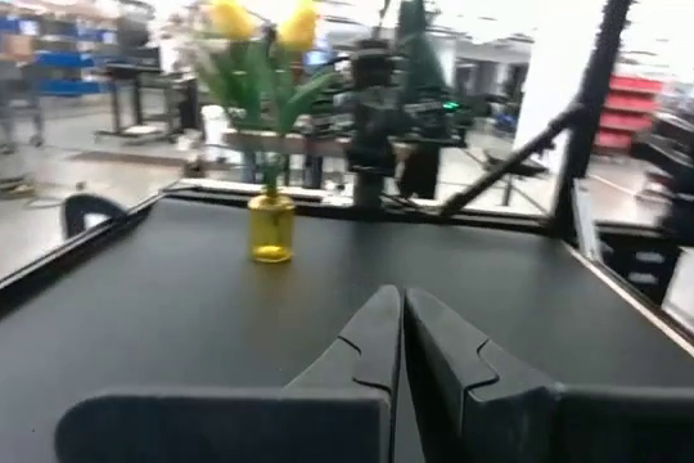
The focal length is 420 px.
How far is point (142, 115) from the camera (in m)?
5.056
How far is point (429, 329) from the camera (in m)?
0.079
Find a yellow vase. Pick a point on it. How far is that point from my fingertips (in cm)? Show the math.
Where the fingertips would meet: pixel (405, 308), depth ≈ 11.0 cm
Yellow vase: pixel (270, 206), depth ≈ 54.4 cm
Ahead = object depth − fingertip depth = 54.4 − 11.0 = 43.4 cm
Right of the fingertips ≈ -13.5 cm
Down from the fingertips ≈ -5.7 cm
Total distance = √(ahead² + right² + down²) = √(43.4² + (-13.5)² + (-5.7)²) = 45.8 cm
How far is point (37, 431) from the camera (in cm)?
28.7
